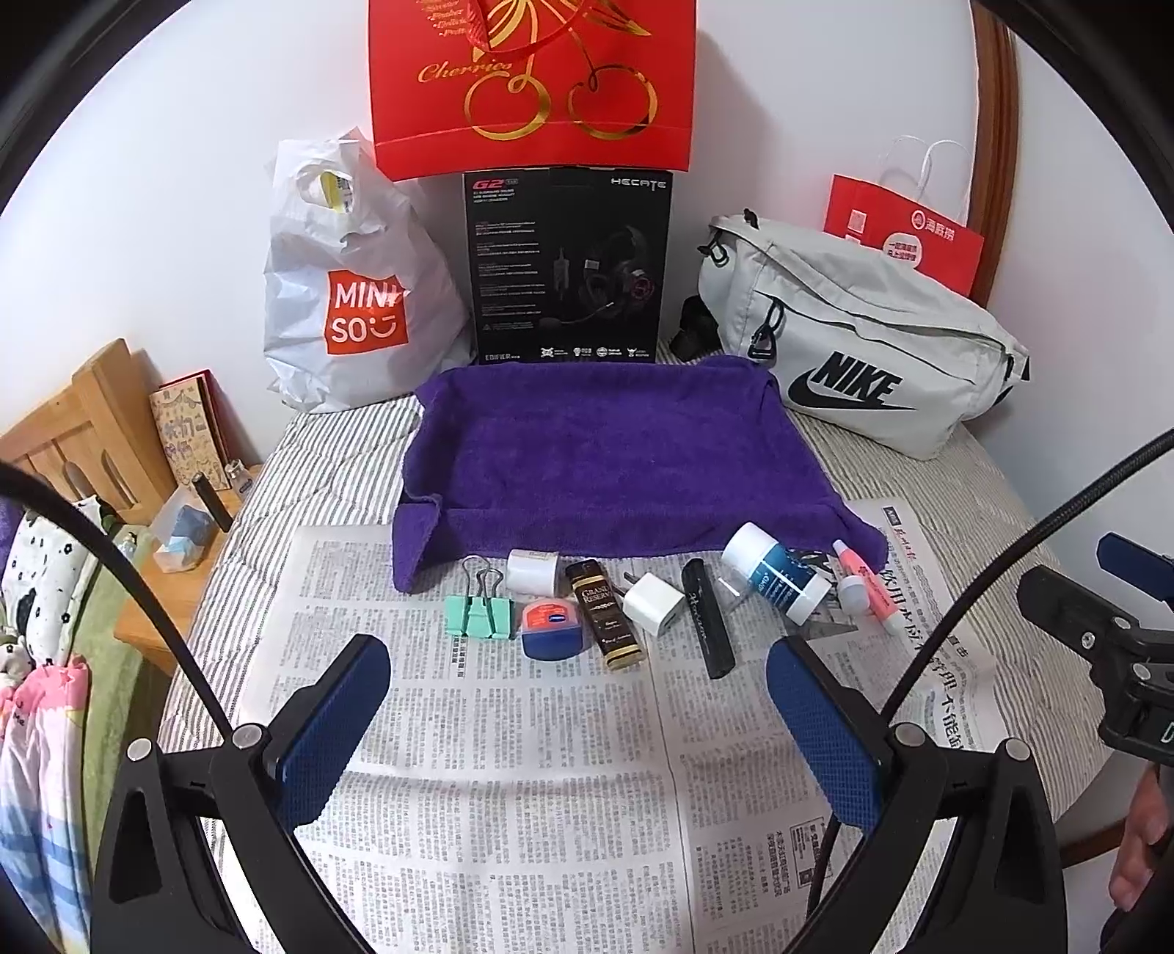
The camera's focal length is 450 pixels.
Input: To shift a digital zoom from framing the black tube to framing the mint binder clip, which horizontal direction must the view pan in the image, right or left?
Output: Left.
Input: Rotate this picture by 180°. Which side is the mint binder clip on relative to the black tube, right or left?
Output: Right.
